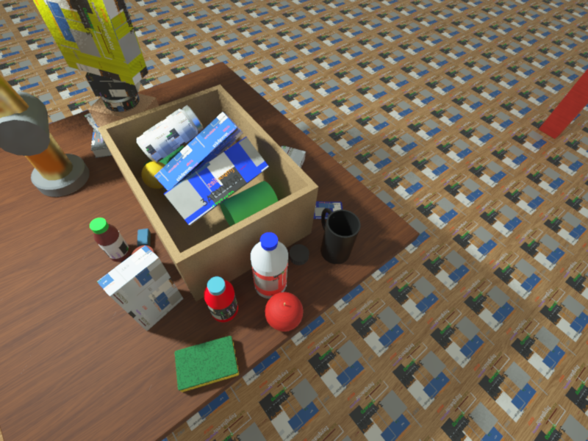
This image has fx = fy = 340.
i need the depth for the box at pixel 142,287
(1) 56.3 cm
(2) 93.1 cm
=> 1
What distance separates the mug at pixel 340,226 from the camera?
(1) 132.0 cm
(2) 75.0 cm
=> 2
Tell me the distance between the mug at pixel 340,226 and the cap at pixel 298,254.
(1) 43.3 cm
(2) 5.8 cm
(3) 22.1 cm
(4) 11.3 cm
=> 4
Depth estimate for point 461,111, please.
(1) 209.1 cm
(2) 110.2 cm
=> 1
